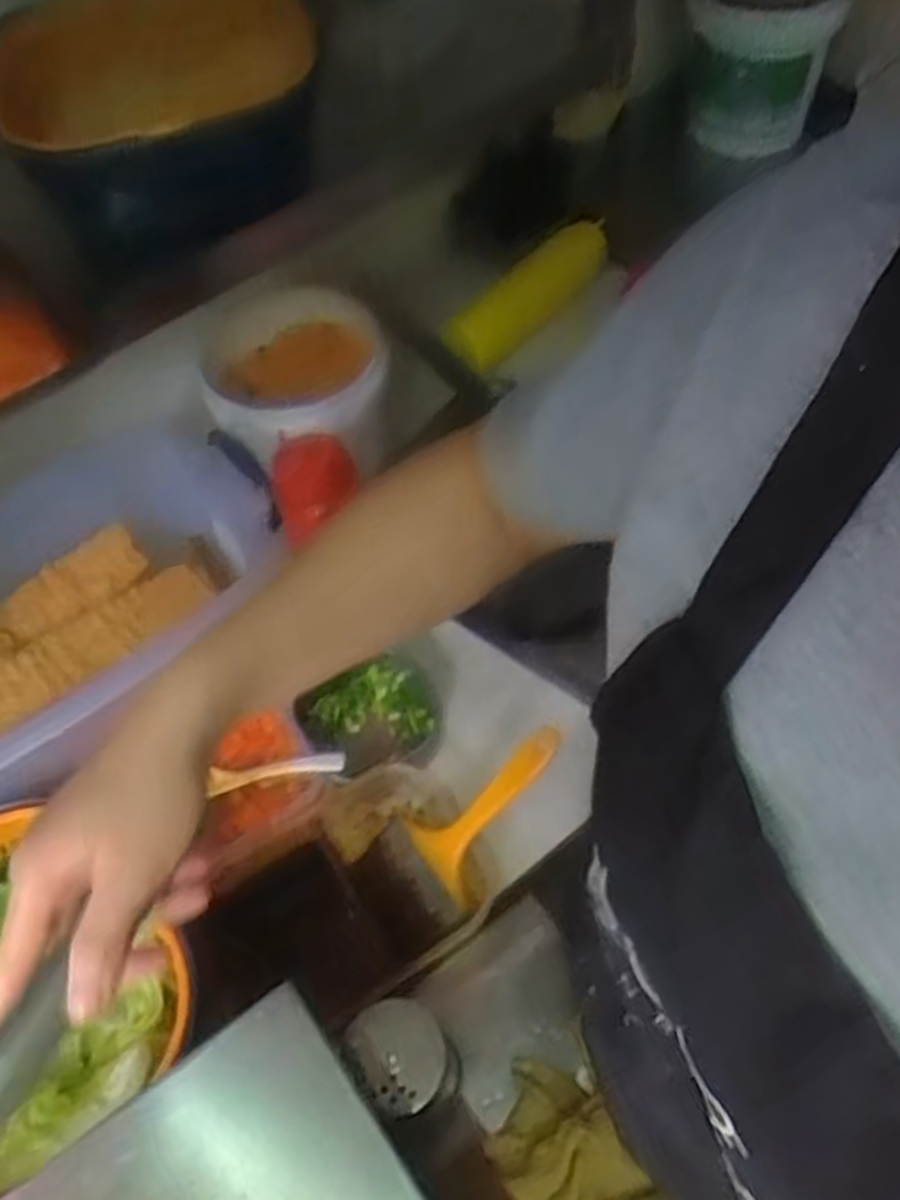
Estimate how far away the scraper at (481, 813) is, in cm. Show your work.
Endpoints: (413, 846), (561, 739)
Actual size ≈ 13.1 cm
Size in the image = √((561 − 413)² + (846 − 739)²) = 183 px
Focal length ≈ 950 px
Depth = focal length × actual size ÷ size in the image = 950 × 13.1 ÷ 183 = 68.0 cm
